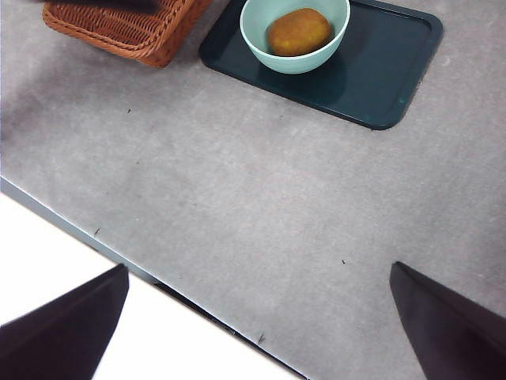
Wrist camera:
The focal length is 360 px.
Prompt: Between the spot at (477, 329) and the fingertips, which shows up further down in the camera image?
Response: The spot at (477, 329)

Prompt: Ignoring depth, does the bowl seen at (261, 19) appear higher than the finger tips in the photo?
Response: Yes

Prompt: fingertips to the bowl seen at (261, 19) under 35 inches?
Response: Yes

